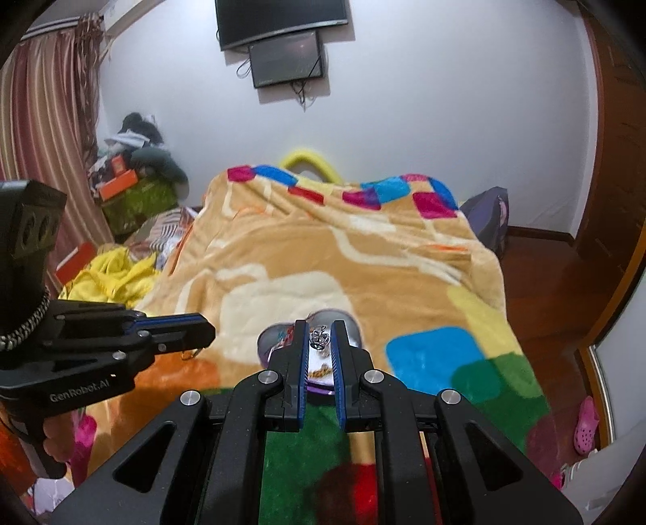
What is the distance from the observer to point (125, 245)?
1000 millimetres

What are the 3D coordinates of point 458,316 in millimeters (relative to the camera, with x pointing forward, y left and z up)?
(257, -170, -57)

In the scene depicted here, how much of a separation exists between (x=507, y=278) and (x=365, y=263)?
47.77 inches

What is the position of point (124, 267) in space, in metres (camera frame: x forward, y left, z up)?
(0.622, 0.601, 0.001)

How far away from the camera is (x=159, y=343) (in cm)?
11.6

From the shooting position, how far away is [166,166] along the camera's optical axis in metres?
1.422

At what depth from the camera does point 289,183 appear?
733 millimetres

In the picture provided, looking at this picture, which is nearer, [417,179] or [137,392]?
[137,392]

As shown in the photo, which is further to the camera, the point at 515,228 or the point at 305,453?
the point at 515,228

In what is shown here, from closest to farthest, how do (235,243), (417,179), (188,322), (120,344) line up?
(120,344)
(188,322)
(235,243)
(417,179)

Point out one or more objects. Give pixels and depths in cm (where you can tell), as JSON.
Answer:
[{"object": "pink shoe", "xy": [587, 423]}, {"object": "tin", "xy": [268, 341], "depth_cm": 23.5}, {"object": "silver earring", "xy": [318, 338]}, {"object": "wooden floor", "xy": [544, 291]}]

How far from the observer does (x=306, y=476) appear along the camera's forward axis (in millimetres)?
142

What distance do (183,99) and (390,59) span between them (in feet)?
4.300

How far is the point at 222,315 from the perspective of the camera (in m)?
0.307

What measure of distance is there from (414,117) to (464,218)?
88.1 cm

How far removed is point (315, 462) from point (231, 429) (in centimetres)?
14.8

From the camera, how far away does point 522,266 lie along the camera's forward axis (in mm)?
1113

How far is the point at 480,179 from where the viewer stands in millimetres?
1203
